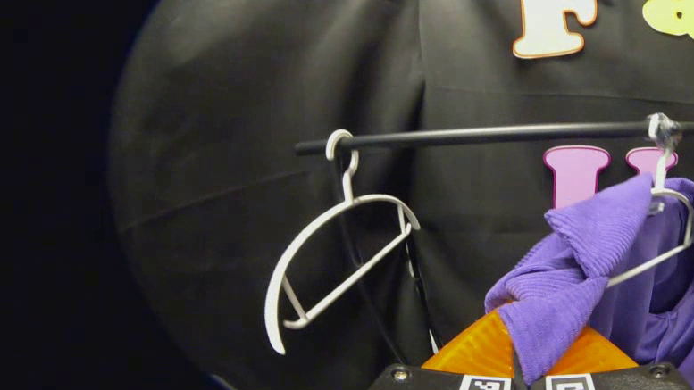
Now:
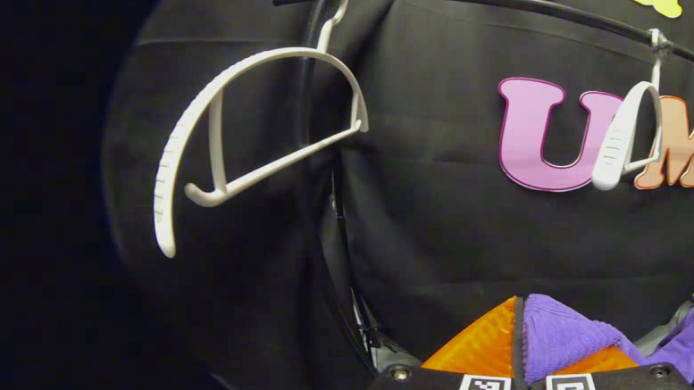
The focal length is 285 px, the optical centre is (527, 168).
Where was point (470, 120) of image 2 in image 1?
[521, 194]
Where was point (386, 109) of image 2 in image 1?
[440, 194]
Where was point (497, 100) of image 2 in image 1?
[545, 171]
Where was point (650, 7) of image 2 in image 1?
[685, 36]
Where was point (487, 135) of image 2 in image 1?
[540, 205]
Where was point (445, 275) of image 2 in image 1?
hidden
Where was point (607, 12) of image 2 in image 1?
[638, 58]
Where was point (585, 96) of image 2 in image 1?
[631, 155]
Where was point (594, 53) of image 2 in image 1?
[635, 105]
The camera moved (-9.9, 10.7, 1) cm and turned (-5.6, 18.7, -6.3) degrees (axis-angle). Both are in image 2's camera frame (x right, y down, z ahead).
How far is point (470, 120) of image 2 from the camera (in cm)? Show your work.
Same point in image 1: (521, 194)
Lens distortion: small
Corrected for the turn = (521, 194) rotated by (5.6, -18.7, 6.3) degrees = (423, 160)
Disparity in x = 423 − 470 = -47 px
Pixels from centre = 423 − 527 = -104 px
Depth = (focal length × move right − pixels from centre × move ahead) / disparity = (285 × (-9.9) − (-104) × 1) / (-47) = (-2821.5 − (-104)) / (-47) = -2717.5 / (-47) = 57.8 cm
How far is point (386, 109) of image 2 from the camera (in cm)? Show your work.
Same point in image 1: (440, 194)
Lens distortion: too large to triangulate
Depth by eye ≈ 53.0 cm
